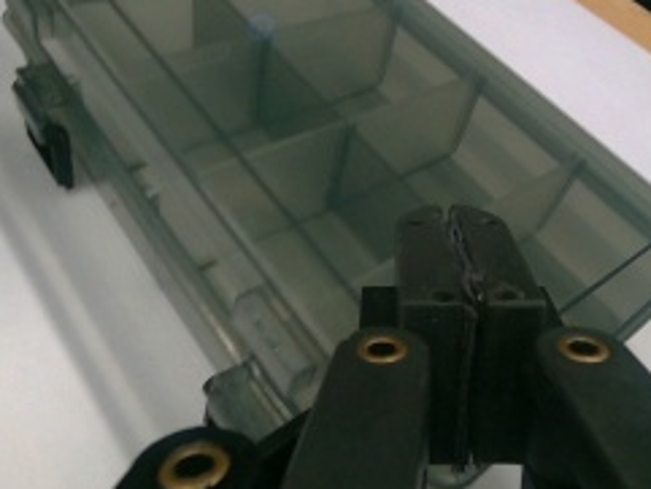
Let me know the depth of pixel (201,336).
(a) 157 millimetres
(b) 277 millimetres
a
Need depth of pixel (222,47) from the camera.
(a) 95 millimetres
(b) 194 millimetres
b
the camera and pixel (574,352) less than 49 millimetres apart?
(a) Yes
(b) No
b
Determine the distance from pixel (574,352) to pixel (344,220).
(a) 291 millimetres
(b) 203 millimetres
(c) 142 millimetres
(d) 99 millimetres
c
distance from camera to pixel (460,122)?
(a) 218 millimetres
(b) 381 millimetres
a
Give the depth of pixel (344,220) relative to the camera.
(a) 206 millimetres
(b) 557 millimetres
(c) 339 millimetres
a
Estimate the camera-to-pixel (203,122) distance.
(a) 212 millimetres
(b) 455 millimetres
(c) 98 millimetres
a
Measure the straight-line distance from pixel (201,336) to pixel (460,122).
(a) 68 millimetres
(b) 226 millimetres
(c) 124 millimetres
c
